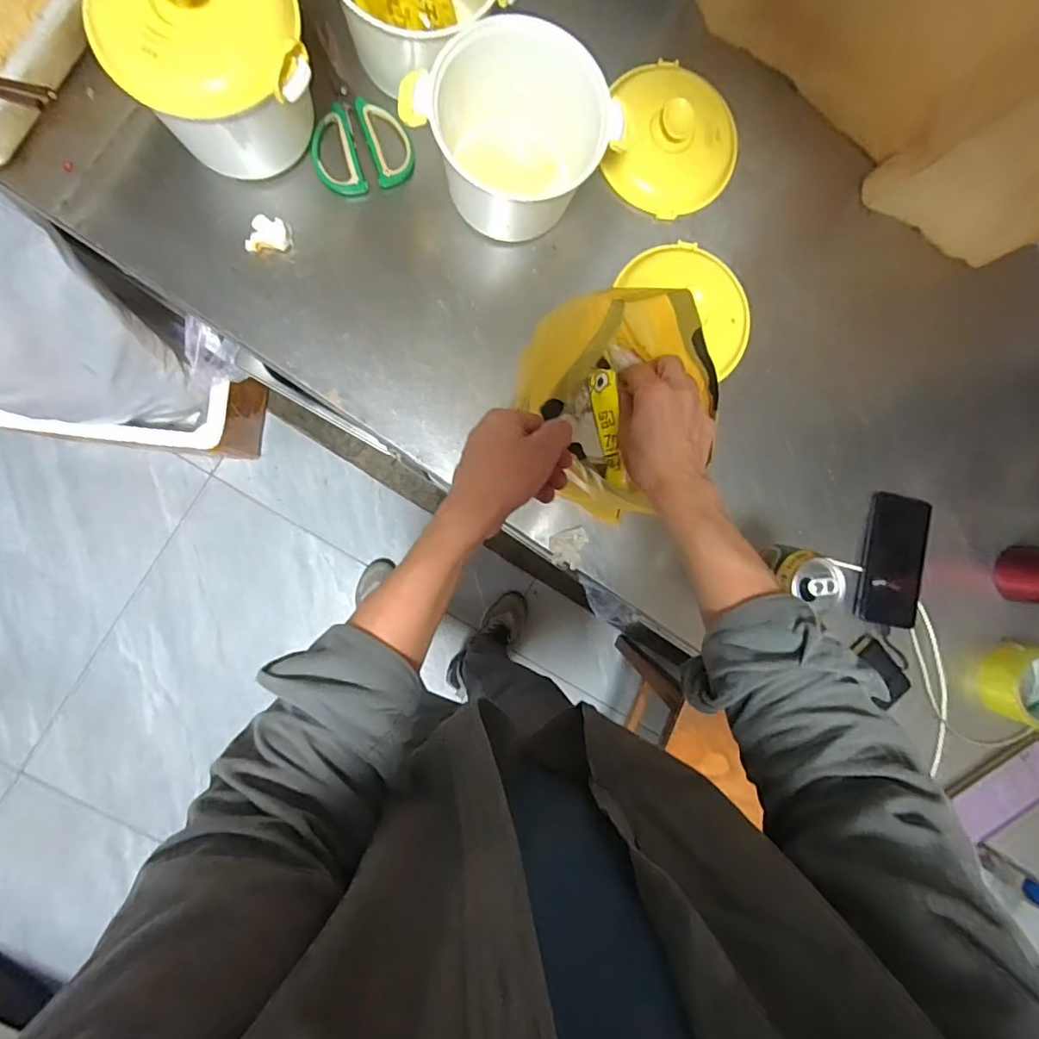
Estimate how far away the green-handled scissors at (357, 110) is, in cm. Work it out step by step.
Opposite edges: (315, 28), (415, 164)
Physical span across the view ≈ 18.6 cm
Span in pixels = √((415 − 315)² + (164 − 28)²) = 169 px
Focal length ≈ 540 px
Distance from the camera = focal length × physical span ÷ span in pixels = 540 × 18.6 ÷ 169 = 59.4 cm
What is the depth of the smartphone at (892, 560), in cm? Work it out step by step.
Opposite edges: (903, 495), (882, 627)
Physical span across the view ≈ 16.7 cm
Span in pixels = √((903 − 882)² + (627 − 495)²) = 134 px
Distance from the camera = focal length × physical span ÷ span in pixels = 540 × 16.7 ÷ 134 = 67.3 cm
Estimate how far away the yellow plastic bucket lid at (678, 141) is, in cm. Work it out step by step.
Opposite edges: (669, 61), (669, 220)
Physical span across the view ≈ 18.4 cm
Span in pixels = 220 − 61 = 159 px
Distance from the camera = focal length × physical span ÷ span in pixels = 540 × 18.4 ÷ 159 = 62.5 cm
